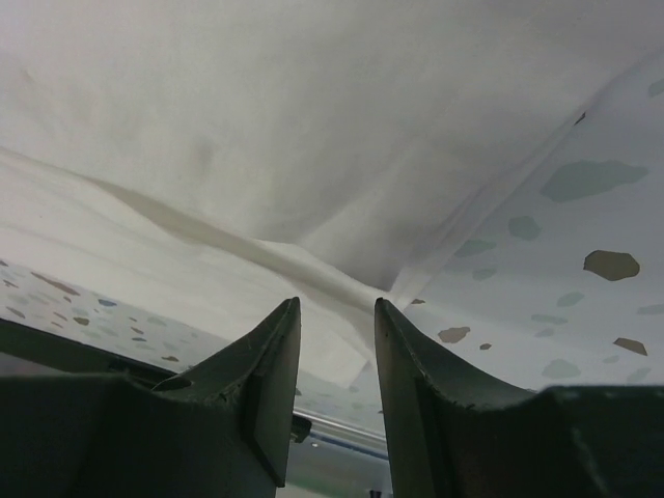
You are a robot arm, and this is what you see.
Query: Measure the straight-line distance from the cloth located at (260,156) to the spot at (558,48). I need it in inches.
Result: 3.5 in
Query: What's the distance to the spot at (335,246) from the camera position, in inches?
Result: 6.5 in
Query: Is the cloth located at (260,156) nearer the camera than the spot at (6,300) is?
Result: yes
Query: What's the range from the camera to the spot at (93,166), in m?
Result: 0.159 m
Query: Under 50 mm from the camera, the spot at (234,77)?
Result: no
